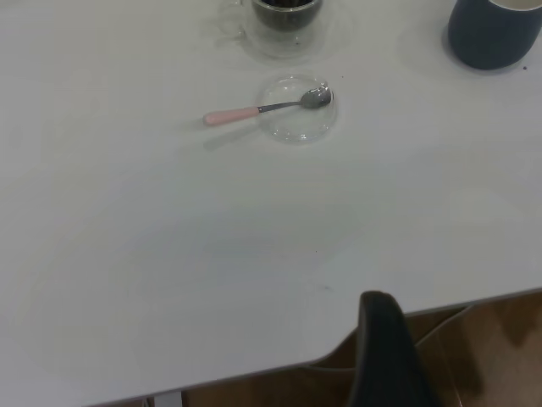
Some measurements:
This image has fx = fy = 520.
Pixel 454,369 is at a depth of 127.7 centimetres.
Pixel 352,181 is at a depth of 52.2 centimetres.
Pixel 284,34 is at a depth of 56.9 centimetres.
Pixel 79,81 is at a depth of 57.4 centimetres.
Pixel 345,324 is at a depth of 46.3 centimetres.
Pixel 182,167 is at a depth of 53.0 centimetres.
